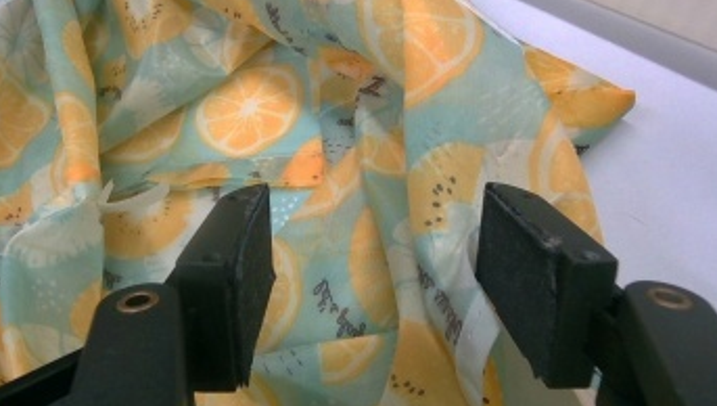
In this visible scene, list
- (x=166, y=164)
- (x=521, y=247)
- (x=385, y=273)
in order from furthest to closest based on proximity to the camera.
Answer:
(x=166, y=164), (x=385, y=273), (x=521, y=247)

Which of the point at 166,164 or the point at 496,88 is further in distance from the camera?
the point at 166,164

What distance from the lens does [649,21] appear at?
170 mm

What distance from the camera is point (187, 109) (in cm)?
20.0

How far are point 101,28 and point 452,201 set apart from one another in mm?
196

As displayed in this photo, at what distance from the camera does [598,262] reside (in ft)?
0.226

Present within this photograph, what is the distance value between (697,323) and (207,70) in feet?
0.629

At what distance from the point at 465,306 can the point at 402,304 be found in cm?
2.0

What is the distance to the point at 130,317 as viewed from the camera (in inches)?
2.47

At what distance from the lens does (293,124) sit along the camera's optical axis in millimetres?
187

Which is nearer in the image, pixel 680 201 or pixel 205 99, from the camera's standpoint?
pixel 680 201

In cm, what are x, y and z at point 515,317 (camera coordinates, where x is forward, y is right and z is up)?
(8.3, 2.9, -2.1)

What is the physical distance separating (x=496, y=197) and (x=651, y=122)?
0.335 ft

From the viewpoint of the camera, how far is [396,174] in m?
0.149

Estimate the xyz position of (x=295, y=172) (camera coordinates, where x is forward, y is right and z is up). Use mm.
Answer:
(174, -24, 12)

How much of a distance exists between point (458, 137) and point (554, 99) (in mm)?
60

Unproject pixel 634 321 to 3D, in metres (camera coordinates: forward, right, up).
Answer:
(0.064, 0.039, -0.017)

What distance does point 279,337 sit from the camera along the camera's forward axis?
0.437 feet

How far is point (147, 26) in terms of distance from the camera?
0.198m

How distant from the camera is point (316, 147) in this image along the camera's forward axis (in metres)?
0.177

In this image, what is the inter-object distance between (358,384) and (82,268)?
0.095m

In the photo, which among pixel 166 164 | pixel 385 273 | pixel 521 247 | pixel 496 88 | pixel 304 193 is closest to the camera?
pixel 521 247

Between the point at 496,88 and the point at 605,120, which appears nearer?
the point at 496,88
